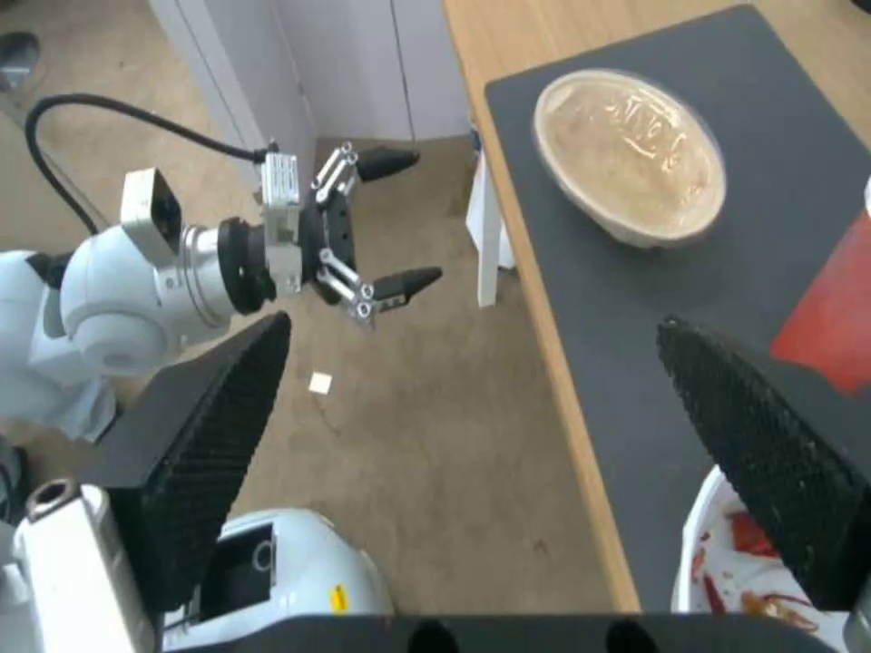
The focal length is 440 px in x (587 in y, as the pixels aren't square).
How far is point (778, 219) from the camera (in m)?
0.480
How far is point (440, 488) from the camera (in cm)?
120.1
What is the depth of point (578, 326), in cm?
46.0
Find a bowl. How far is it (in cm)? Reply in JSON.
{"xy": [624, 148], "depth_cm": 50.3}
